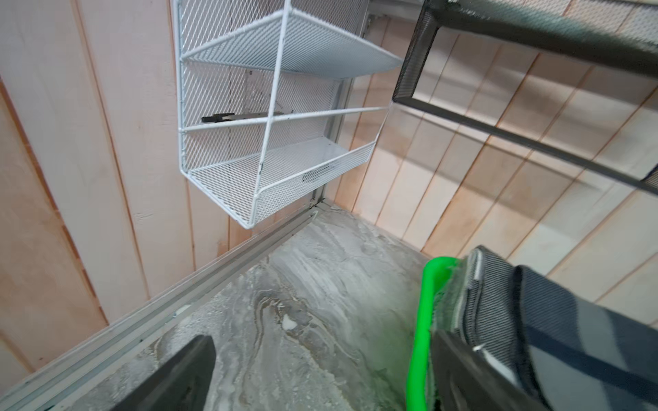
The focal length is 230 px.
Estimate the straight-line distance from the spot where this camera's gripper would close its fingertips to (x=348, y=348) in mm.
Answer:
243

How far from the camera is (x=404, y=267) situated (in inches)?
17.73

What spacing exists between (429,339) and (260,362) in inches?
7.38

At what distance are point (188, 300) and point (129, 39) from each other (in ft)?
0.898

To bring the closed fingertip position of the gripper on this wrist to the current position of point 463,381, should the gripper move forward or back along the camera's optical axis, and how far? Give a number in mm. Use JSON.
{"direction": "back", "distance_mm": 22}

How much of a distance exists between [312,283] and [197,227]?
19.1 centimetres

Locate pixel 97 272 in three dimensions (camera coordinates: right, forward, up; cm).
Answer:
(-24.6, 24.9, -6.4)

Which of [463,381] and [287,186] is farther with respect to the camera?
[287,186]

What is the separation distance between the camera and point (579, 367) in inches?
8.27

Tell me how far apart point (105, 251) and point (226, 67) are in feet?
0.763

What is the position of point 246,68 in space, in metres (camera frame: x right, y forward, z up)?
(-0.096, 0.286, 0.163)

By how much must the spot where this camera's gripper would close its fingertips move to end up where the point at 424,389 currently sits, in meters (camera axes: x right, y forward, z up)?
(0.085, 0.100, -0.093)

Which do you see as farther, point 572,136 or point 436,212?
point 436,212

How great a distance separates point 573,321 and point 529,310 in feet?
0.147

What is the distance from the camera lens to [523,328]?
227mm

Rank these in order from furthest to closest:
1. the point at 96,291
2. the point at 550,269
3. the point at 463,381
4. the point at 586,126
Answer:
the point at 550,269 > the point at 586,126 > the point at 96,291 > the point at 463,381

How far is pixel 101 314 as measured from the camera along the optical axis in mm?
267

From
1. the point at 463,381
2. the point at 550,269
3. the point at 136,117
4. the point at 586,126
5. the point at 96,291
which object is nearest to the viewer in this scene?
the point at 463,381

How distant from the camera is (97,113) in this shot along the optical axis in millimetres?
199

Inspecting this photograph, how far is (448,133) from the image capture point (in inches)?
17.05

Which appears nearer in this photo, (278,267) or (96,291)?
(96,291)

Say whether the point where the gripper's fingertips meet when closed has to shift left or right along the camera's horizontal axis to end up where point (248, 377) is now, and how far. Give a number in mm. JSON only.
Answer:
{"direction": "left", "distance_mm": 83}

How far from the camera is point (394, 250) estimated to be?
1.576ft

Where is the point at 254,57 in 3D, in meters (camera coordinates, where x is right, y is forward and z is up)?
(-0.074, 0.247, 0.153)

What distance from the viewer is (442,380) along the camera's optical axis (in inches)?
3.31

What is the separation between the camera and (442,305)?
0.936ft

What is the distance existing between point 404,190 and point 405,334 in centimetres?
27.6
